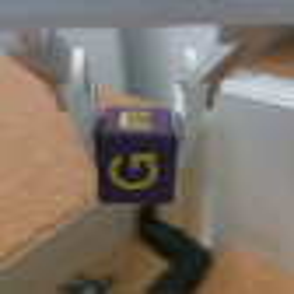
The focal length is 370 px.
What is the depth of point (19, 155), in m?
0.363
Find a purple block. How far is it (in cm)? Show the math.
Location: (134, 152)
Endpoints: (134, 110), (134, 201)
Apparent span = 201 − 110 = 91 px
True span ≈ 4.6 cm
Distance from the camera = focal length × true span / apparent span = 370 × 4.6 / 91 = 18.7 cm
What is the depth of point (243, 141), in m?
0.434
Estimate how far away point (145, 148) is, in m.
0.173
